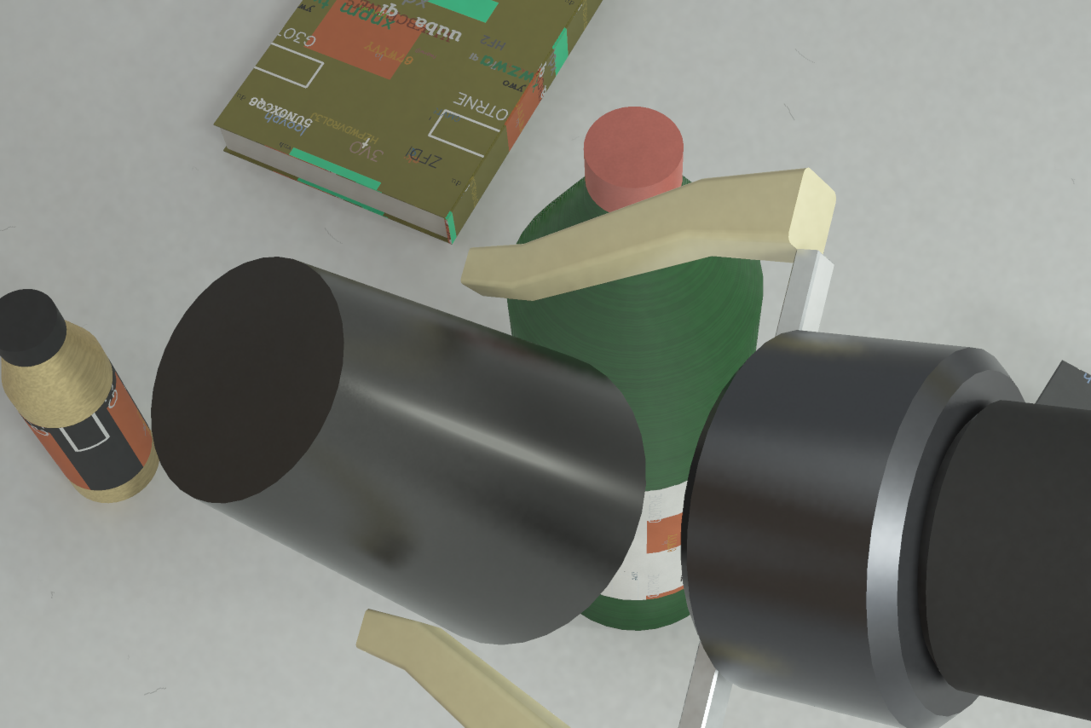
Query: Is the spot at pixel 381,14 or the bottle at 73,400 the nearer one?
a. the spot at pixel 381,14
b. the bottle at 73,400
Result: b
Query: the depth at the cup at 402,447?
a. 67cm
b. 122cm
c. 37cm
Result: c
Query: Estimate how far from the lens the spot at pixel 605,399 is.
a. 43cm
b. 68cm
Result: a
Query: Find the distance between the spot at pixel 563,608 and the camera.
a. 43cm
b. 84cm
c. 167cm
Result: a
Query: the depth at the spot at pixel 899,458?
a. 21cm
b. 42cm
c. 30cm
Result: c
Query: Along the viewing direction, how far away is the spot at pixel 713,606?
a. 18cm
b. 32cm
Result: b
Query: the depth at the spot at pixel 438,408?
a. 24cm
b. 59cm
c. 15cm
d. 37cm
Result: d
